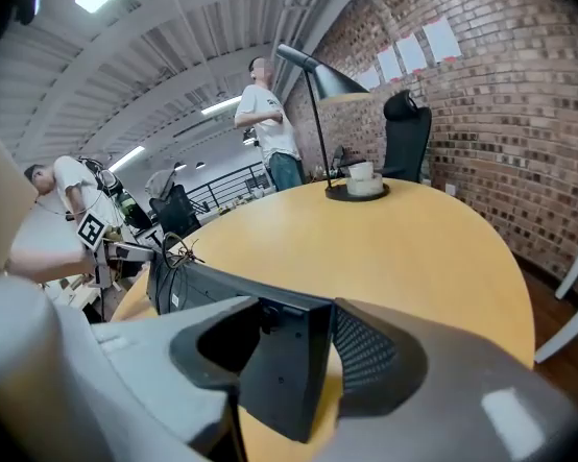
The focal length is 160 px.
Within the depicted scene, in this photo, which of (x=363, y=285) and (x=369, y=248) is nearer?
(x=363, y=285)

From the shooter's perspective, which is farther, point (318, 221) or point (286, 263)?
point (318, 221)

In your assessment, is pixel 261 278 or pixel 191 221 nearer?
pixel 261 278

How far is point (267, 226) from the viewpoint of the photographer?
476 mm

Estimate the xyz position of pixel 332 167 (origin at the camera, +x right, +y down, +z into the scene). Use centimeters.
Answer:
(76.6, -112.9, 260.5)

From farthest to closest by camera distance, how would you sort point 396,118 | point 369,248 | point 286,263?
point 396,118 > point 286,263 > point 369,248

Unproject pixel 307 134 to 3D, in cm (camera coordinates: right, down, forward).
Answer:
(41.6, -228.7, 331.7)

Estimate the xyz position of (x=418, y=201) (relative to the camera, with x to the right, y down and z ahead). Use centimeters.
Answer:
(31.2, -6.7, 30.8)

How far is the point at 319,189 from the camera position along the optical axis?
64.4cm

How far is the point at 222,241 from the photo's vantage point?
0.49 metres

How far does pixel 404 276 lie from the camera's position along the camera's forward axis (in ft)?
0.58

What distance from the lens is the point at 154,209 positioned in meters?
1.68

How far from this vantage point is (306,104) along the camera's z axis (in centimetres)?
267.3

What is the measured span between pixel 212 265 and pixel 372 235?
374 millimetres

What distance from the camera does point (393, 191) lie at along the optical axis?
397 millimetres

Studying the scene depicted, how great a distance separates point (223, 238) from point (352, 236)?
1.342 ft

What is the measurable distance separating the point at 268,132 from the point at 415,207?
124.6 centimetres

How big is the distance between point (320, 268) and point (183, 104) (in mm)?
4628

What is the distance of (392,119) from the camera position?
0.83 m

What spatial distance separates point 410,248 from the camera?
0.21 meters

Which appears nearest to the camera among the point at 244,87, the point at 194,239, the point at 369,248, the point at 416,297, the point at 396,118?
the point at 416,297

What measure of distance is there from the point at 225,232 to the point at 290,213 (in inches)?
9.93

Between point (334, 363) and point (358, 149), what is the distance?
235.3 centimetres
